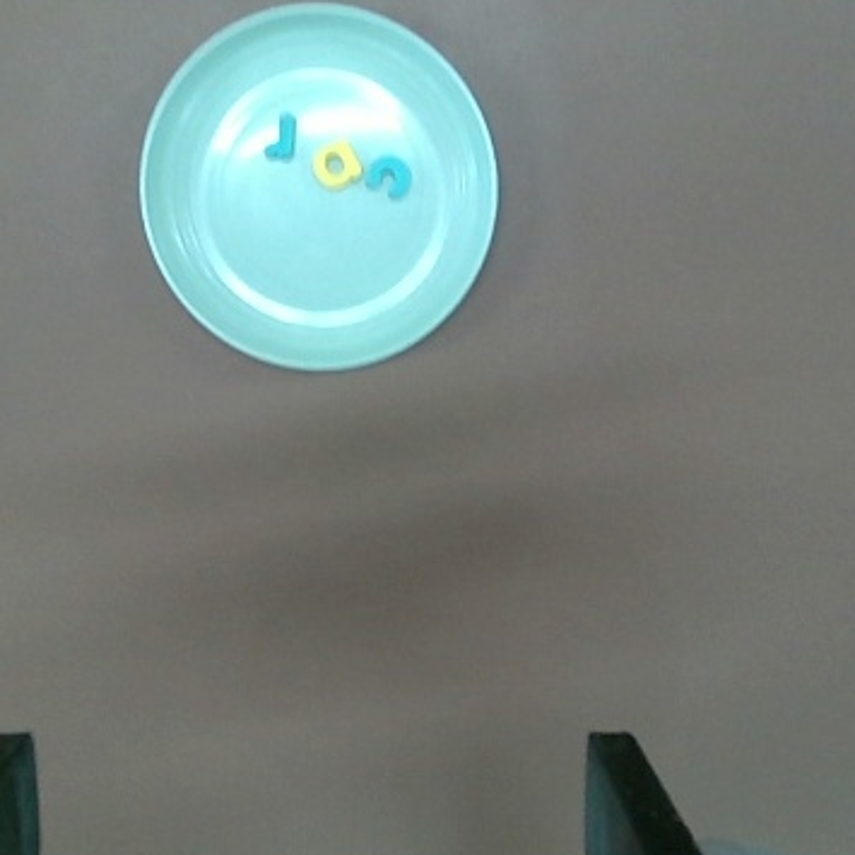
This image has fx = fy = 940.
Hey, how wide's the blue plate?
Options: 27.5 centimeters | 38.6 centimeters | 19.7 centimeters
19.7 centimeters
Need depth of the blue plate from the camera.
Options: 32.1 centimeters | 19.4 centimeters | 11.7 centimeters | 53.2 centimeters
53.2 centimeters
